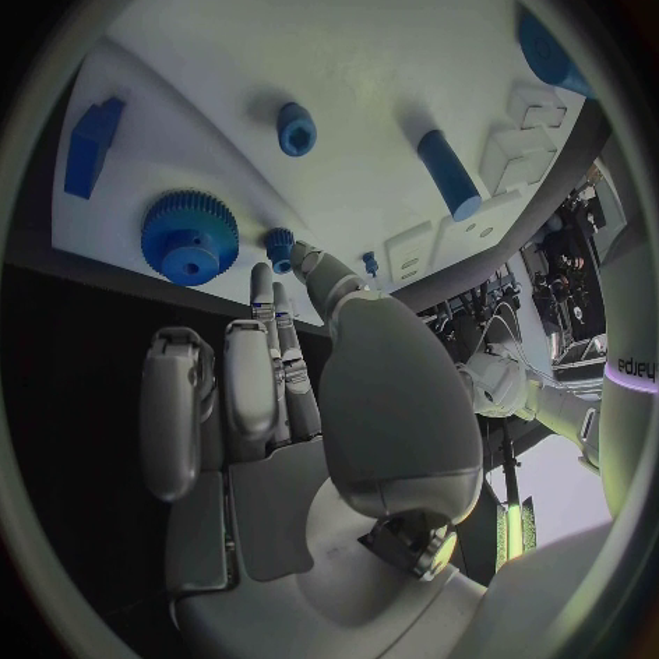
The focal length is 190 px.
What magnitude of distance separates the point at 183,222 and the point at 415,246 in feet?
0.663

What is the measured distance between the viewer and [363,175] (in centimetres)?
9.3

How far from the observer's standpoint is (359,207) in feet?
0.394

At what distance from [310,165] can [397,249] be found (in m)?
0.129

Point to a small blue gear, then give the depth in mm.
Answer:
(279, 246), 119 mm

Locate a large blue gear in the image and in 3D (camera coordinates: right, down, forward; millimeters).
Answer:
[190,235], at (-73, -40, 78)

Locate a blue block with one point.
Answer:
(97,143)

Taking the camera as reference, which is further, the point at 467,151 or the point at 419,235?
the point at 419,235

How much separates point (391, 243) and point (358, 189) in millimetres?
85

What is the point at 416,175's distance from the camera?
97mm

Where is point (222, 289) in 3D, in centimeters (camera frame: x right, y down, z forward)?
(-10.3, -3.1, 16.3)

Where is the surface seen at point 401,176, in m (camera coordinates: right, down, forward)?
(0.045, -0.076, 0.097)

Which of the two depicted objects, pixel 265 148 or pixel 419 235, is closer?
pixel 265 148

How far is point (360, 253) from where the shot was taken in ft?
0.604

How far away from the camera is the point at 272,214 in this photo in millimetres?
108

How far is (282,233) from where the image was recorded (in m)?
0.120

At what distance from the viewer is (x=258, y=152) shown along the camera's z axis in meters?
0.062

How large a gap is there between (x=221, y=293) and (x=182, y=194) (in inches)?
4.32

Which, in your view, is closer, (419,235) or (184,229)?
(184,229)

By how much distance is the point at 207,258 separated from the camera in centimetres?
9.2
